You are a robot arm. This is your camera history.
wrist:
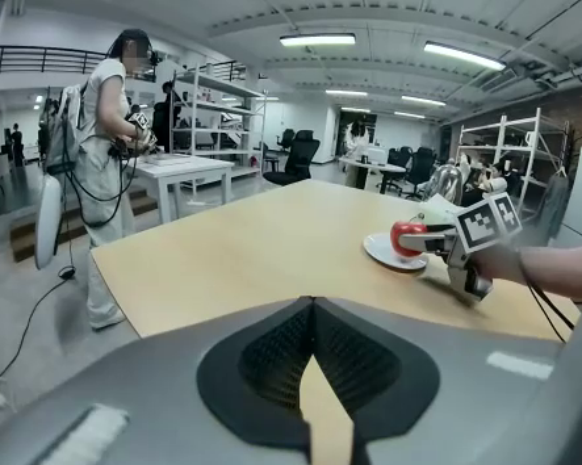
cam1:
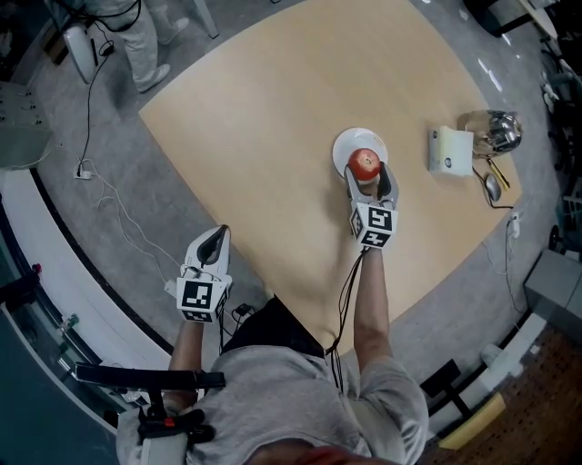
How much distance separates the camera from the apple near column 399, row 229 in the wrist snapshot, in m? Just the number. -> 0.36
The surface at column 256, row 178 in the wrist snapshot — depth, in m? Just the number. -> 4.39
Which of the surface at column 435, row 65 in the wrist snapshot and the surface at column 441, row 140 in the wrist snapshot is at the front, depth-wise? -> surface at column 435, row 65 in the wrist snapshot
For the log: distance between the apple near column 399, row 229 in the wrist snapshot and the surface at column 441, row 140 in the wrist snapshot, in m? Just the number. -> 5.91
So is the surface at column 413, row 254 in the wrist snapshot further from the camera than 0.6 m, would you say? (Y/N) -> N.
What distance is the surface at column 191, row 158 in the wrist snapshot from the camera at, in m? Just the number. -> 1.38
